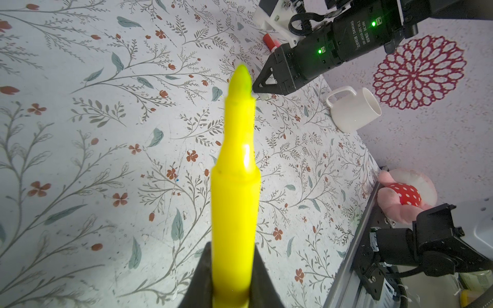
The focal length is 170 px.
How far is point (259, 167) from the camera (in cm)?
29.1
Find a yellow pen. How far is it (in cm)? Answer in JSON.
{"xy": [235, 175], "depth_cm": 5.1}
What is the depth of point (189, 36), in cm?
31.6
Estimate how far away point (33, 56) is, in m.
0.18
